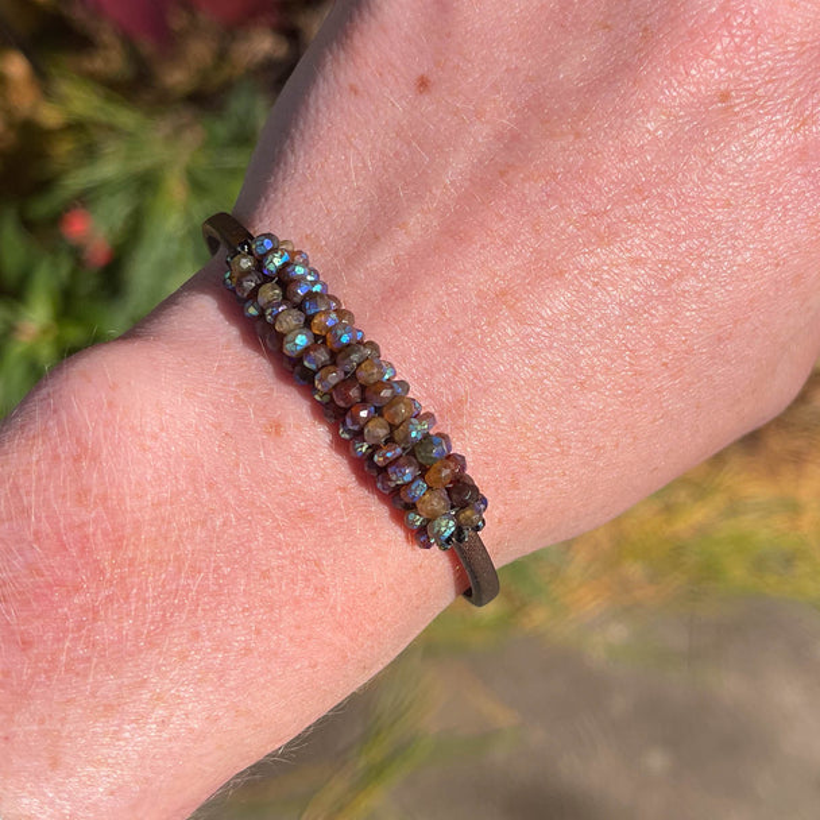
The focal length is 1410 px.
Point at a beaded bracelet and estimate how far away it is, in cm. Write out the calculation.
Location: (359, 394)
Endpoints: (221, 213), (496, 594)
Apparent span = sqrt((496 - 221)^2 + (594 - 213)^2) = 470 px
Real span ≈ 6.0 cm
Distance = focal length * real span / apparent span = 1410 * 6.0 / 470 = 18.0 cm
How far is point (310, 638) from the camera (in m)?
0.182
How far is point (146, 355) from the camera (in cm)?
18.6
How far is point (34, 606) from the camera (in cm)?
17.2
